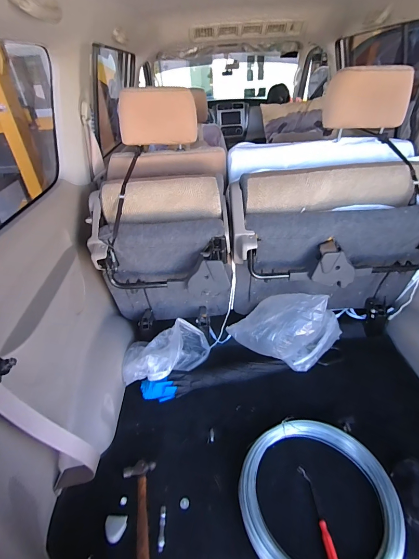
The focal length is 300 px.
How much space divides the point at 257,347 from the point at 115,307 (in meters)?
0.66

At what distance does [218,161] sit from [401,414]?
45.14 inches

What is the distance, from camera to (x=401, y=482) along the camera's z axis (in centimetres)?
87.0

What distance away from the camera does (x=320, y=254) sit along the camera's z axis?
980 mm

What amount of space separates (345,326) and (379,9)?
127.9 cm

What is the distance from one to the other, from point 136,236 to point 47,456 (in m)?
0.70

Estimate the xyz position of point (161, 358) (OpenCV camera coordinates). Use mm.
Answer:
(-178, 294, 1110)

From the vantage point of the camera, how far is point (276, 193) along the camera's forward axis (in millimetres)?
1025

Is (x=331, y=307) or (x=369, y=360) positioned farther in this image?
(x=331, y=307)

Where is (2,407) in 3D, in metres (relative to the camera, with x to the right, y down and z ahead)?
(-0.414, 0.255, 0.599)

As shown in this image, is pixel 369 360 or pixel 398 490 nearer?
pixel 398 490

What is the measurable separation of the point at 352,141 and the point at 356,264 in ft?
1.49

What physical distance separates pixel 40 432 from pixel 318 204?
105.2cm

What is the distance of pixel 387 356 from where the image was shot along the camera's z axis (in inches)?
48.63

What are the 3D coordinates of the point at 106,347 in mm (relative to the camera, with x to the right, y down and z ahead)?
(-401, 264, 1165)

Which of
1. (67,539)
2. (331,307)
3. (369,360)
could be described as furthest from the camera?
(331,307)

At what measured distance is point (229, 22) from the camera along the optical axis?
145.4 cm

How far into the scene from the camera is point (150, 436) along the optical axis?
1.03 meters

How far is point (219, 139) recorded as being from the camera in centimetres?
200.7

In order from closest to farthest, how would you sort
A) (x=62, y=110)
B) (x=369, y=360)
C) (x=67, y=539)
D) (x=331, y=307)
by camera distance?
(x=67, y=539)
(x=62, y=110)
(x=369, y=360)
(x=331, y=307)

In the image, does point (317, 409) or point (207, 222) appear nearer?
point (207, 222)

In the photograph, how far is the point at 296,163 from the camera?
1160mm

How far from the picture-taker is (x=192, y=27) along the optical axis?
1.45 metres
